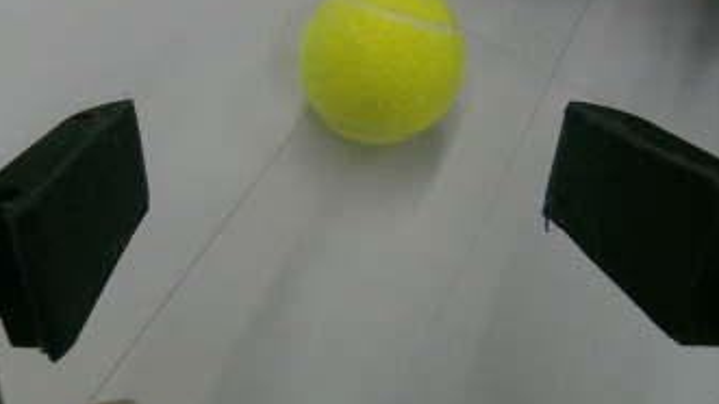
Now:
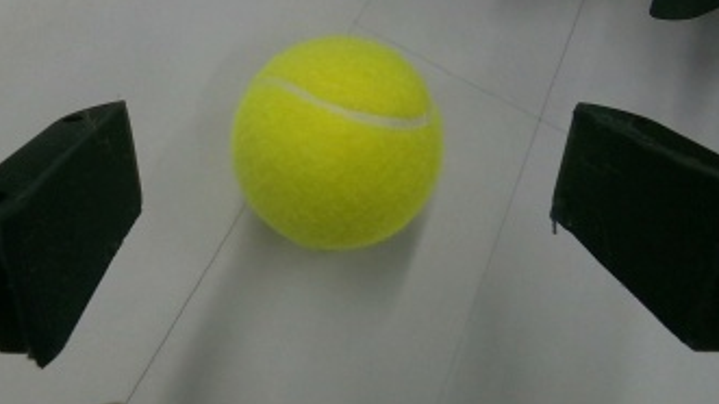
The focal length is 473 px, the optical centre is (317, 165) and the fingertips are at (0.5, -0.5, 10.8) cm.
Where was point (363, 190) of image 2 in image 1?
[401, 71]
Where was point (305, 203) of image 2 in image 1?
[356, 81]
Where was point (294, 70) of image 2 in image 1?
out of view
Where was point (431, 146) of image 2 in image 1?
[454, 50]
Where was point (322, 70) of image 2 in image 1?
out of view
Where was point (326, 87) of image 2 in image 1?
out of view
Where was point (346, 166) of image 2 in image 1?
[389, 51]
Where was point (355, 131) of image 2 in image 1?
[396, 26]
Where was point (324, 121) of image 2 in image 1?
[374, 19]
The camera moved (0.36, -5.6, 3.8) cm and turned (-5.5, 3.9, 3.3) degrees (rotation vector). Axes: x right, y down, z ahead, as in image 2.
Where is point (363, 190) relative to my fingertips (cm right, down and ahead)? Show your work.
Same point in image 1: (401, 71)
Lens distortion: small
Without the rotation = (401, 71) rotated by (5.5, -3.9, -3.3) degrees = (363, 20)
Disparity in y = 20 - 190 = -170 px
Pixels from centre = 20 - 165 = -145 px
Depth = (focal length * move down - pixels from centre * move ahead) / disparity = (473 * (-5.6) - (-145) * 3.8) / (-170) = (-2648.8 - (-551)) / (-170) = -2097.8 / (-170) = 12.3 cm
Right of the camera = (x - centre x) * depth / focal length = (363 - 317) * 12.3 / 473 = 1.2 cm
Down from the camera = (y - centre y) * depth / focal length = (190 - 165) * 12.3 / 473 = 0.7 cm
Offset = (right, down, depth) - fingertips = (1.2, 0.7, 12.3) - (0.5, -0.5, 10.8) = (0.7, 1.2, 1.5) cm
Between the fingers? maybe
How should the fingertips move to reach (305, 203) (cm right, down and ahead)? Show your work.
Same point in image 1: (356, 81)
Lens distortion: small
Without the rotation = (356, 81) rotated by (5.5, -3.9, -3.3) degrees = (318, 32)
Disparity in y = 32 - 203 = -171 px
Pixels from centre = 32 - 165 = -133 px
Depth = (focal length * move down - pixels from centre * move ahead) / disparity = (473 * (-5.6) - (-133) * 3.8) / (-171) = (-2648.8 - (-505.4)) / (-171) = -2143.4 / (-171) = 12.5 cm
Right of the camera = (x - centre x) * depth / focal length = (305 - 317) * 12.5 / 473 = -0.3 cm
Down from the camera = (y - centre y) * depth / focal length = (203 - 165) * 12.5 / 473 = 1.0 cm
Offset = (right, down, depth) - fingertips = (-0.3, 1.0, 12.5) - (0.5, -0.5, 10.8) = (-0.8, 1.5, 1.7) cm
Between the fingers? no
